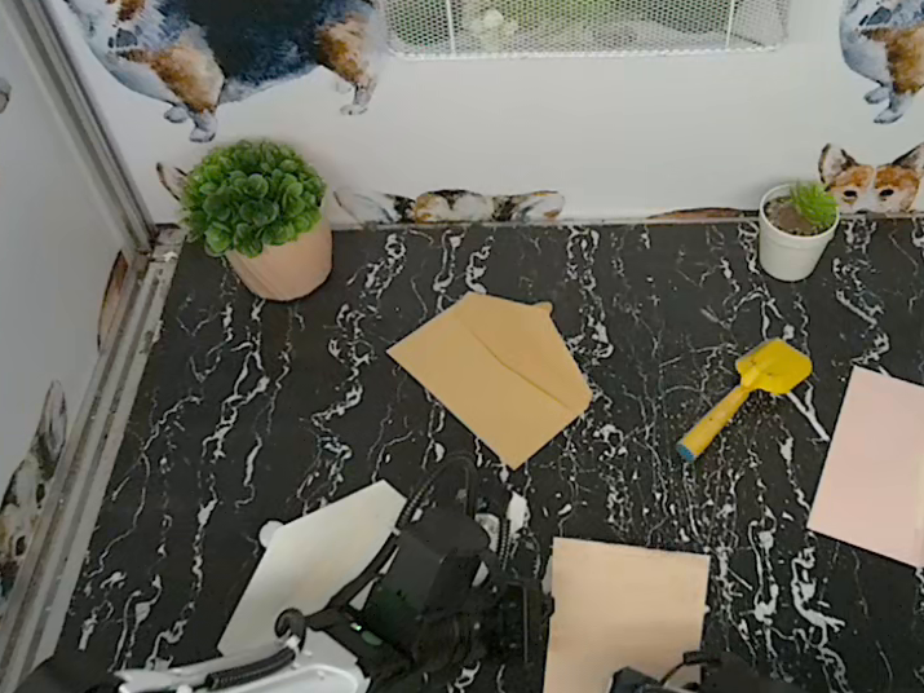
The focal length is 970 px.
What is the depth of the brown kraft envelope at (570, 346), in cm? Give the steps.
Real span ≈ 12.2 cm
Opposite edges: (544, 300), (595, 392)
Span in the image = √((595 - 544)² + (392 - 300)²) = 105 px
Depth = focal length · real span / span in the image = 970 · 12.2 / 105 = 112.7 cm
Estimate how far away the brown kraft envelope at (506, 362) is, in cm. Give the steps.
Real span ≈ 15.3 cm
Opposite edges: (458, 410), (554, 314)
Span in the image = √((554 - 458)² + (410 - 314)²) = 136 px
Depth = focal length · real span / span in the image = 970 · 15.3 / 136 = 109.1 cm
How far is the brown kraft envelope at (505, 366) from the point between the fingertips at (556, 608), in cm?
30.0
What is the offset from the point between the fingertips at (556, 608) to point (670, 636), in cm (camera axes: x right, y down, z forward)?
10.5, 2.8, 0.7
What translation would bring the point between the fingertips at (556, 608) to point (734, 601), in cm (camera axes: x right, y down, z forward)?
17.0, 0.5, 3.7
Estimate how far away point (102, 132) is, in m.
1.134
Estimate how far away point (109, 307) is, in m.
1.210
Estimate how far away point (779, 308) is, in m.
1.156
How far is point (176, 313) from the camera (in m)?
1.158
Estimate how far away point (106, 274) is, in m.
1.214
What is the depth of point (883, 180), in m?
1.244
